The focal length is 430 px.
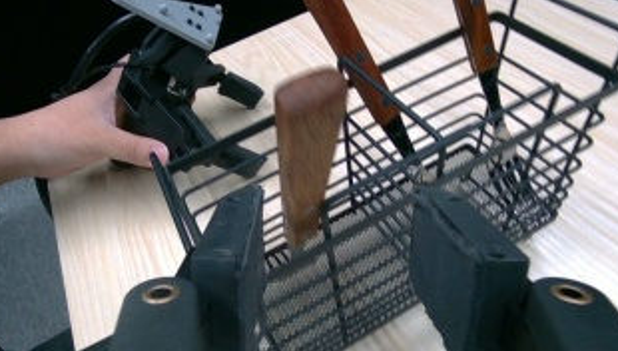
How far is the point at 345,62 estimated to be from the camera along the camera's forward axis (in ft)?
0.667

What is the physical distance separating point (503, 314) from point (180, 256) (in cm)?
28.7

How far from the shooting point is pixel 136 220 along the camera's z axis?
14.14 inches

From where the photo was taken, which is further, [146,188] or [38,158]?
[146,188]

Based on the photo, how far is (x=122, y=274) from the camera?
323 millimetres

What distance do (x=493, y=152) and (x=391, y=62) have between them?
0.079 meters

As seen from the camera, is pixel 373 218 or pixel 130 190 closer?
pixel 373 218

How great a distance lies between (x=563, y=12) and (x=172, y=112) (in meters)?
0.417

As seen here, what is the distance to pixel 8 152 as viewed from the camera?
32.0 cm

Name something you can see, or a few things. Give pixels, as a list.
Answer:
- black wire basket (517, 132)

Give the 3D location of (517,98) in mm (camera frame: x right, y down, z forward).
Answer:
(184, -68, 387)

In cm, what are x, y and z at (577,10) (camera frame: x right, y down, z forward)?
(12.5, -7.7, 20.6)

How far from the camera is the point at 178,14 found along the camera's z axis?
0.304 metres

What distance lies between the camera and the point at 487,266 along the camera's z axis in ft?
0.232

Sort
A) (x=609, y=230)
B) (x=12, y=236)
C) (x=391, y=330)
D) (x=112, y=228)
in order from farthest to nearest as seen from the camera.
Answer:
(x=12, y=236), (x=112, y=228), (x=609, y=230), (x=391, y=330)

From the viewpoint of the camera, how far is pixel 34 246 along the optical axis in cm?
123.8

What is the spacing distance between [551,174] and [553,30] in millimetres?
203

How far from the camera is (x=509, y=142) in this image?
7.04 inches
